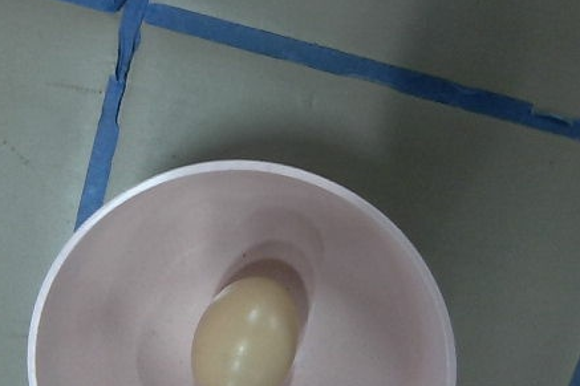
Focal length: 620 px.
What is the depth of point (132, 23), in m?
0.265
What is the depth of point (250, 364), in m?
0.245
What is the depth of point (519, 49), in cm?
26.1
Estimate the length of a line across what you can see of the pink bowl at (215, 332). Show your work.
Actual size ~ 14.4 cm
Edge pixels: (31, 332), (451, 332)
Size in the image = 451 - 31 = 420 px
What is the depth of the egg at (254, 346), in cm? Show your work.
Actual size ~ 4.2 cm
Edge pixels: (195, 331), (294, 356)
Size in the image = sqrt((294 - 195)**2 + (356 - 331)**2) = 102 px
Distance = focal length * actual size / size in the image = 620 * 4.2 / 102 = 25.5 cm
